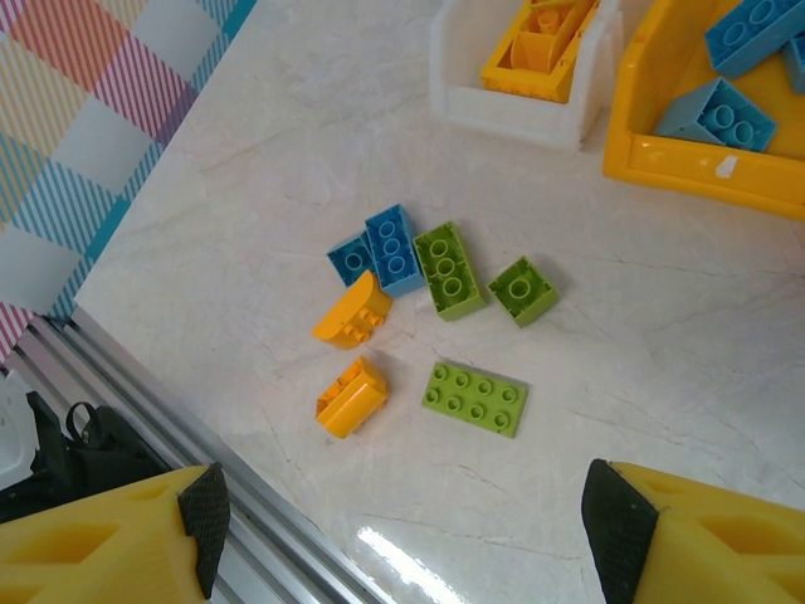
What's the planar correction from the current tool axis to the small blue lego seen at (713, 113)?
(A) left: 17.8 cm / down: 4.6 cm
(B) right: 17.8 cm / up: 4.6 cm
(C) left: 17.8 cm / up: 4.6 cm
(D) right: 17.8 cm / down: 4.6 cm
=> B
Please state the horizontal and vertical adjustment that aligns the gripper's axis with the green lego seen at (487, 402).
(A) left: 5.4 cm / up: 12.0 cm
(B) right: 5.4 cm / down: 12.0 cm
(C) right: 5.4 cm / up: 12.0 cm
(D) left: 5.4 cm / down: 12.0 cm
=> B
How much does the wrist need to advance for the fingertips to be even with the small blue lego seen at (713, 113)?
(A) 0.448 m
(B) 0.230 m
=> B
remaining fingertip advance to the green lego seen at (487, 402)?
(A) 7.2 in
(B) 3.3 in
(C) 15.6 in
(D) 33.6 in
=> A
